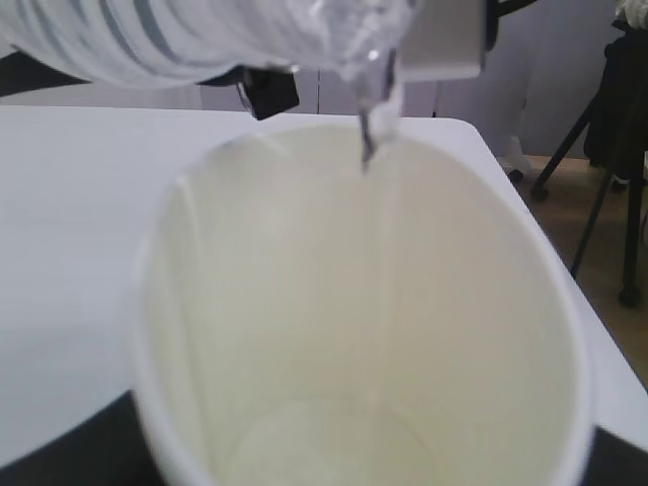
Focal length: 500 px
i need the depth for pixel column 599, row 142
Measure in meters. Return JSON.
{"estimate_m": 1.60}
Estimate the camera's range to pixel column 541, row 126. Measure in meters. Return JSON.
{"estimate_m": 2.17}
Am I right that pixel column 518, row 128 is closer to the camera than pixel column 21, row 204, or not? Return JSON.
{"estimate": false}
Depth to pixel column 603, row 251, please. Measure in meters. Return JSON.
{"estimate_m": 1.80}
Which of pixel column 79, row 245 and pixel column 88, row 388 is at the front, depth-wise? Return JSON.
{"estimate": "pixel column 88, row 388"}
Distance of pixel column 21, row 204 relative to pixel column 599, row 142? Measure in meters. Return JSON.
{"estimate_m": 1.66}
